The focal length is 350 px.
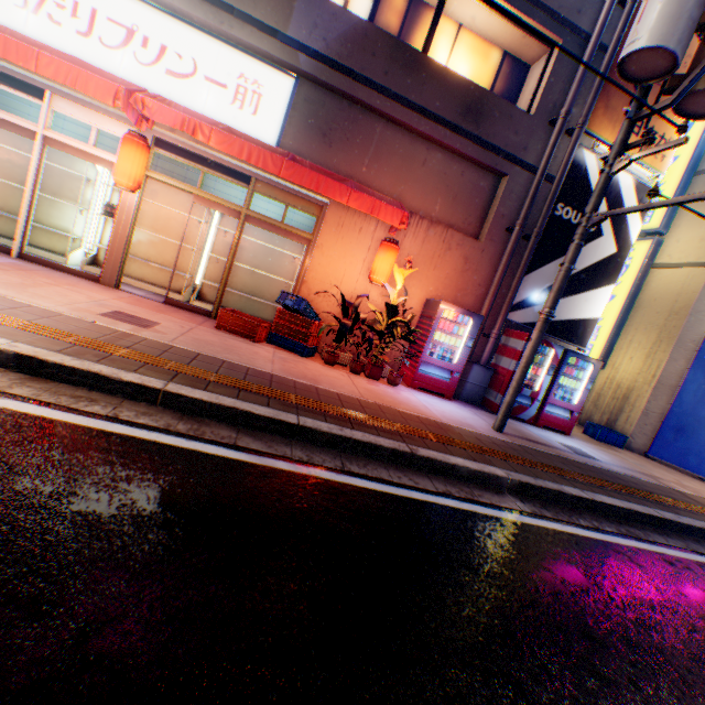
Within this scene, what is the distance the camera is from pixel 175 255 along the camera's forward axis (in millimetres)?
9000

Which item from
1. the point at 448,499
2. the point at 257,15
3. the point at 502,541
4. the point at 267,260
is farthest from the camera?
the point at 267,260

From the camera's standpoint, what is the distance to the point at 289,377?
212 inches

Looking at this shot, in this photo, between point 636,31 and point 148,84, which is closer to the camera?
point 636,31

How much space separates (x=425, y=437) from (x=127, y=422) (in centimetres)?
348

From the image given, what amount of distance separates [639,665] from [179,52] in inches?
412

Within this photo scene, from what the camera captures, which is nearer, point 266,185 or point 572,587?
point 572,587

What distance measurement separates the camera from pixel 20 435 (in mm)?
2416

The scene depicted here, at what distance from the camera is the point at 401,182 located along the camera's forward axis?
26.7ft

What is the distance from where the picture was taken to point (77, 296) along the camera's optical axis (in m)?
5.67

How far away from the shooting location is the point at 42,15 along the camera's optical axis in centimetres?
632

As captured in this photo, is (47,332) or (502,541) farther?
(47,332)

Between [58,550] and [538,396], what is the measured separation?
9.16 meters

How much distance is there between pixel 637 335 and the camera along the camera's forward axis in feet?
37.0

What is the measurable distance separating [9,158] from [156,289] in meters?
4.16

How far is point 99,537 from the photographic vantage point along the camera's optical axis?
188cm

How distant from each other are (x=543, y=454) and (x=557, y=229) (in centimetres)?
557

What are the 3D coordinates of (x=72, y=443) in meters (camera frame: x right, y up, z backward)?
(-2.01, -0.65, -2.52)

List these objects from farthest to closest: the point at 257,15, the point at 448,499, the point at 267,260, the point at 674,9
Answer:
the point at 267,260, the point at 257,15, the point at 674,9, the point at 448,499

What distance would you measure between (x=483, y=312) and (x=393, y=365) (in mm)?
2499

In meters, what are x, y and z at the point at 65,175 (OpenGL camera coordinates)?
(-6.69, 4.12, -8.22)

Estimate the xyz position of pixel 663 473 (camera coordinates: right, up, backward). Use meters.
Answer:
(7.77, -3.01, -8.80)

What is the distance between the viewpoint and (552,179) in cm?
851
